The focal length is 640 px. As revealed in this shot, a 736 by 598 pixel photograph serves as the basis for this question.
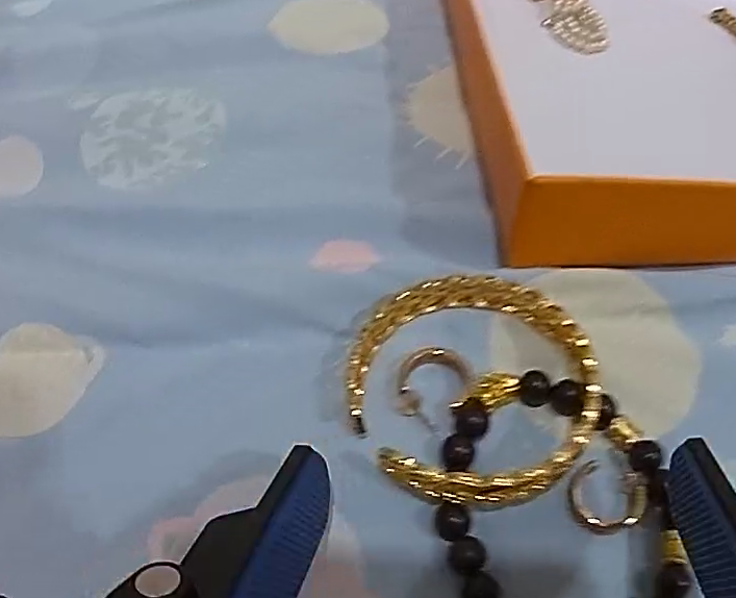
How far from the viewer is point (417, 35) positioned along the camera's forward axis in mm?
241

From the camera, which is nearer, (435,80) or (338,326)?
(338,326)

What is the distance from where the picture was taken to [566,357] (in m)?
0.151

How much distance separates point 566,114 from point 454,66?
1.85 inches

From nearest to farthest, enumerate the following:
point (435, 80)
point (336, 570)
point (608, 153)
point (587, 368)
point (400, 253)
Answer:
point (336, 570) < point (587, 368) < point (400, 253) < point (608, 153) < point (435, 80)

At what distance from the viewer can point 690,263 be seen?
164 millimetres

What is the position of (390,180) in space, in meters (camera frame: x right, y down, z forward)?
(0.006, -0.035, 0.190)

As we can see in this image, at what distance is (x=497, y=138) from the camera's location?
167 mm

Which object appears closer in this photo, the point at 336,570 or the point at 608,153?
the point at 336,570

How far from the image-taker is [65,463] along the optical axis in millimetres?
138

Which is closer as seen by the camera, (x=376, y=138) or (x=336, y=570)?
(x=336, y=570)

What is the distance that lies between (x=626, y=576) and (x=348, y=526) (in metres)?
0.060

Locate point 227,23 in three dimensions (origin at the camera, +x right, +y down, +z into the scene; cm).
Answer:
(-6.2, -11.2, 24.6)

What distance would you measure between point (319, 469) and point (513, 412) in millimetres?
52

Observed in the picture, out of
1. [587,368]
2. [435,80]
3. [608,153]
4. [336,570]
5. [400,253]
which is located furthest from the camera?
[435,80]

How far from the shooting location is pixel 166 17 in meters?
0.251

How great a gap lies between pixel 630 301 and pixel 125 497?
13.4 cm

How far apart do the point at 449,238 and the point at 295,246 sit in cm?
4.2

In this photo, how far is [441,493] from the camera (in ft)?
0.431

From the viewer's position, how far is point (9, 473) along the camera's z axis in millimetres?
135

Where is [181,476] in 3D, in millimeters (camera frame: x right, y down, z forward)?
(-43, 39, 136)

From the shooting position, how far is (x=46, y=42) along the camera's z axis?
24.4 cm
